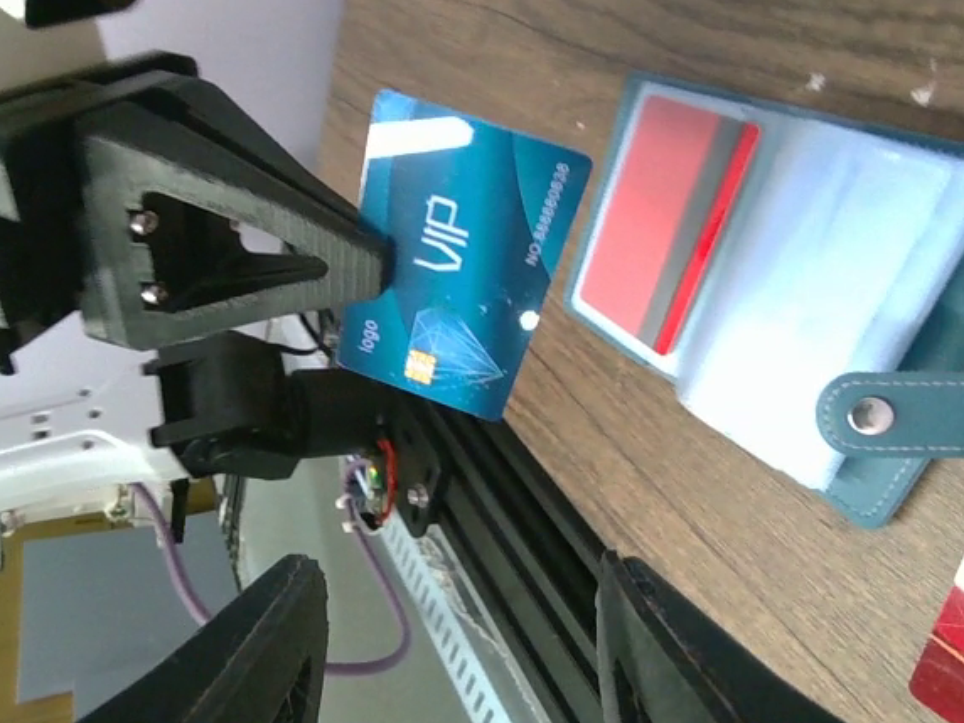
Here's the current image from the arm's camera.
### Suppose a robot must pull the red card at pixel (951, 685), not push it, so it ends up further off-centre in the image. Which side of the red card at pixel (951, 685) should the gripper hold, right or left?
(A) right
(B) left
(A) right

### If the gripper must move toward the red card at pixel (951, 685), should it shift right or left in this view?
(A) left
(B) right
(B) right

